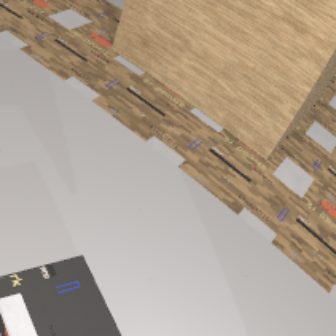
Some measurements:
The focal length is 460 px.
Judging by eye, pixel (317, 174) is 1.5 m from the camera.
The range from the camera to pixel (322, 145) is 1.6 m.
The distance from the camera to pixel (331, 333) comes out to 0.3 m.
Straight-line distance, pixel (207, 187) to pixel (322, 145): 0.6 m.
Pixel (207, 187) has a depth from the camera of 1.2 m.
